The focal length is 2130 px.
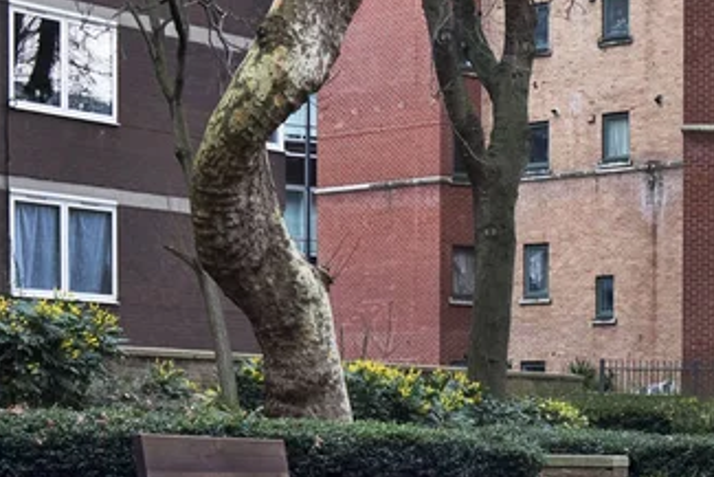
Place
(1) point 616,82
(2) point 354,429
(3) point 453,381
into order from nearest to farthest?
(2) point 354,429
(3) point 453,381
(1) point 616,82

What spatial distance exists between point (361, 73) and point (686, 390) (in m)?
14.0

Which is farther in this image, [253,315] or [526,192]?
[526,192]

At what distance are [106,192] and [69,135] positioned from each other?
120 cm

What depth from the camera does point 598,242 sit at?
167ft

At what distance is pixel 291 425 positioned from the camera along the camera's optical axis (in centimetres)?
1719

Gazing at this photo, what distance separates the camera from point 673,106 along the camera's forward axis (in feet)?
161

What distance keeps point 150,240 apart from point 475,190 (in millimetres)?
6931

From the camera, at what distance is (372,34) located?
54694mm

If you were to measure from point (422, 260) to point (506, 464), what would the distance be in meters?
34.4

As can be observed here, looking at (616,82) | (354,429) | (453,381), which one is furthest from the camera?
(616,82)

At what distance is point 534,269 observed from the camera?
52690 mm

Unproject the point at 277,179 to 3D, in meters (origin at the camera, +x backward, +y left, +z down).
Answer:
(-36.24, 1.35, -1.01)

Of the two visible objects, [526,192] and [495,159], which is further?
[526,192]

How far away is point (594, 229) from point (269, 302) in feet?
111

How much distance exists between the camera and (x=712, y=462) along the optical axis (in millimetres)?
25252

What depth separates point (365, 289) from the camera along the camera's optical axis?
54.3 m

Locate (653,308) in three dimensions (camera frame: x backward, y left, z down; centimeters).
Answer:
(-4872, -680, 161)

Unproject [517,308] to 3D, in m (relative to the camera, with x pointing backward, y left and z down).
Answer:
(-52.43, -3.95, 1.73)

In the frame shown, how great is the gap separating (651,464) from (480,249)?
13.8 ft

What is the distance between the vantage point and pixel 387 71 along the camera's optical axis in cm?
5446

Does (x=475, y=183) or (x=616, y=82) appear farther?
(x=616, y=82)

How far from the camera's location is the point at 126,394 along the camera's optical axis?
23.3 metres
